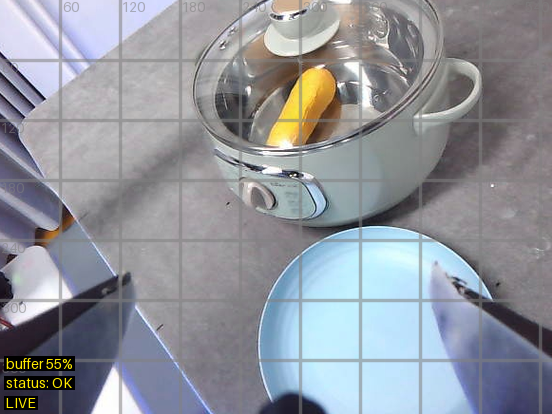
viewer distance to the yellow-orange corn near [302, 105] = 447 millimeters
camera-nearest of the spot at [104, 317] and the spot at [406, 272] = The spot at [104, 317]
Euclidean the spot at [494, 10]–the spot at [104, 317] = 612 millimeters
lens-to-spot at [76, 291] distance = 534 millimeters
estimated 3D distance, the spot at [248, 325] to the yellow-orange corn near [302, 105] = 230 millimeters
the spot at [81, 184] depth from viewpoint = 621 millimeters
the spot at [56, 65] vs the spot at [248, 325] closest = The spot at [248, 325]
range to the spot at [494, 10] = 545 millimeters
